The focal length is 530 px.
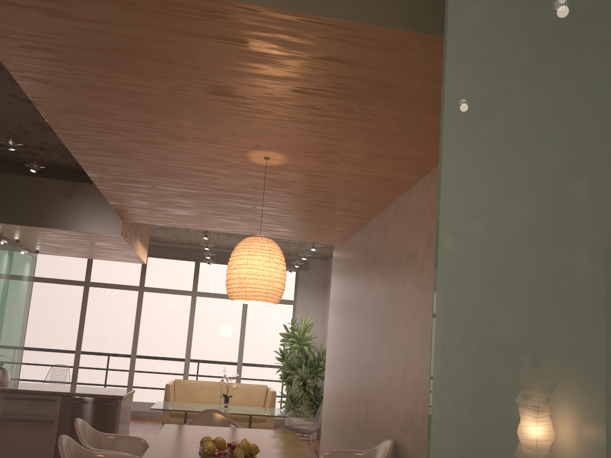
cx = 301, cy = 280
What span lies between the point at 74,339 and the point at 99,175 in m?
6.48

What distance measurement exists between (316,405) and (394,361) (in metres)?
5.19

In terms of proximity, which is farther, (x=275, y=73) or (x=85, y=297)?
(x=85, y=297)

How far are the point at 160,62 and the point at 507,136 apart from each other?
206cm

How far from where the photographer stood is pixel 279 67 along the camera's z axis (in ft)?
8.28

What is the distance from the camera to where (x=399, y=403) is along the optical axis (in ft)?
12.8

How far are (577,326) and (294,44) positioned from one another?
1.84 meters

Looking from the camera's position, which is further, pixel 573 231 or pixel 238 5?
pixel 238 5

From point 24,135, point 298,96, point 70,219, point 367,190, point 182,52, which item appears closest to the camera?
point 182,52

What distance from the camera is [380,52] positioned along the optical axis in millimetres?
2333

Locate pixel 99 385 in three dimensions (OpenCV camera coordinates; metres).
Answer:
(-3.83, 1.99, 9.96)

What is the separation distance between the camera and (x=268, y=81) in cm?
266

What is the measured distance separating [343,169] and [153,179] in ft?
5.46

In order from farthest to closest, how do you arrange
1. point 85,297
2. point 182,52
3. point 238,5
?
1. point 85,297
2. point 182,52
3. point 238,5

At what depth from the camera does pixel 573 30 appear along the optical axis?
1.05m

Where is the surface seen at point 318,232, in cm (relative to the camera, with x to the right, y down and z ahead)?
(19, -53, 588)

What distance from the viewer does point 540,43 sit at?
1.03m

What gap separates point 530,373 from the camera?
37.1 inches

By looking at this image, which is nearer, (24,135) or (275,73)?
(275,73)

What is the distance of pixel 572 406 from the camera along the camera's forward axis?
0.95 metres

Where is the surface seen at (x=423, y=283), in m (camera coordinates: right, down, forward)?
(0.85, 0.02, 3.66)

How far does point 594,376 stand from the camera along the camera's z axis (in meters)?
0.96

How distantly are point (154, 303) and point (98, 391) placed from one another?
5013 millimetres
